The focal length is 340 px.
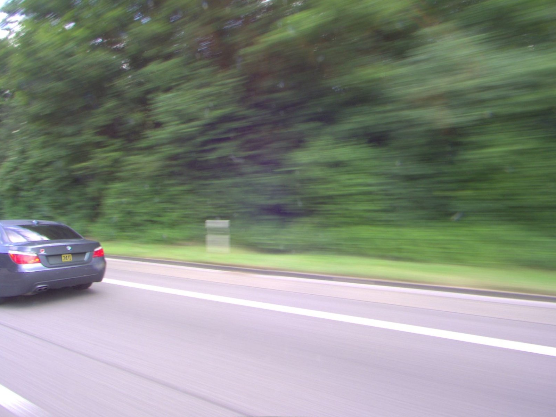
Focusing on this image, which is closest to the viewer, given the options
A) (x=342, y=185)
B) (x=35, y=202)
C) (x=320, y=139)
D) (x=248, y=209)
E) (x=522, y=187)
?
(x=522, y=187)

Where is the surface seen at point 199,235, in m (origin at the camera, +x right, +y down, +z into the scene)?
(-3.34, 1.09, 14.52)

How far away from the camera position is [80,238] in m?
6.34

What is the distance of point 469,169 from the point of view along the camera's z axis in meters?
9.42

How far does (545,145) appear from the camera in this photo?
8861 mm

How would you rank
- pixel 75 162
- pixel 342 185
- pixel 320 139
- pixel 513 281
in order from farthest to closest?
pixel 75 162, pixel 320 139, pixel 342 185, pixel 513 281

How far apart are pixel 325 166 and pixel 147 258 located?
697 cm

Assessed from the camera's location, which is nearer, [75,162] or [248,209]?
[248,209]

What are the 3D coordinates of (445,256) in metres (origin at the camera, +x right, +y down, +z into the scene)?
(4.52, 1.24, 9.28)

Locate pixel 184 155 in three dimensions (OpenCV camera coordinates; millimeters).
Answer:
(-4586, -2482, 16539)

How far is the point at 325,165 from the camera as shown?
12023 millimetres

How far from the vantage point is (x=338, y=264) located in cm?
901

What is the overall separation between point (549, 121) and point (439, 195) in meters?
3.05

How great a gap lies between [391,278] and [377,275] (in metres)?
0.32

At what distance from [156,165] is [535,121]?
13729 millimetres

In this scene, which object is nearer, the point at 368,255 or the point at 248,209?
the point at 368,255

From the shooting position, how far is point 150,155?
682 inches

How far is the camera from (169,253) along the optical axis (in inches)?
481

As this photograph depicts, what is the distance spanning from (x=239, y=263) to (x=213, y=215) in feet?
17.0

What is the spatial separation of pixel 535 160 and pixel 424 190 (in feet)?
8.94

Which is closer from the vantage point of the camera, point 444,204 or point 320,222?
point 444,204

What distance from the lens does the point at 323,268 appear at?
8779 millimetres

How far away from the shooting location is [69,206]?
66.7 feet
